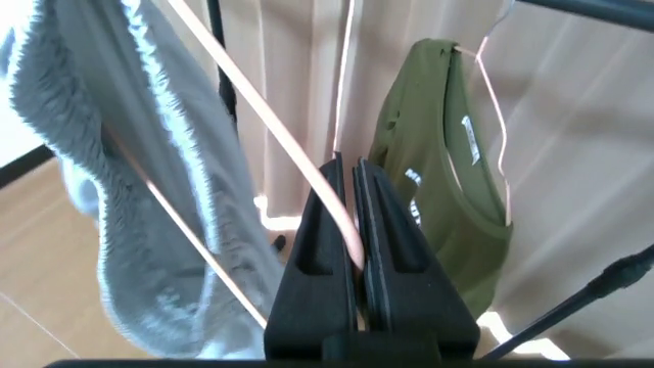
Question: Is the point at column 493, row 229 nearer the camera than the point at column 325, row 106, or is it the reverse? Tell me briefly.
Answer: The point at column 493, row 229 is closer to the camera.

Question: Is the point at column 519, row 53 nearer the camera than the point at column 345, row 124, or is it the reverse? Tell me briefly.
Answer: The point at column 519, row 53 is closer to the camera.

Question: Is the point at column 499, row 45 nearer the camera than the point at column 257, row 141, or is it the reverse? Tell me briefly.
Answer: The point at column 499, row 45 is closer to the camera.

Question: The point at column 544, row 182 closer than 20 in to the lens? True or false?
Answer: False.

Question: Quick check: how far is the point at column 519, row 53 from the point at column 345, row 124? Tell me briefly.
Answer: Close to 16 in.

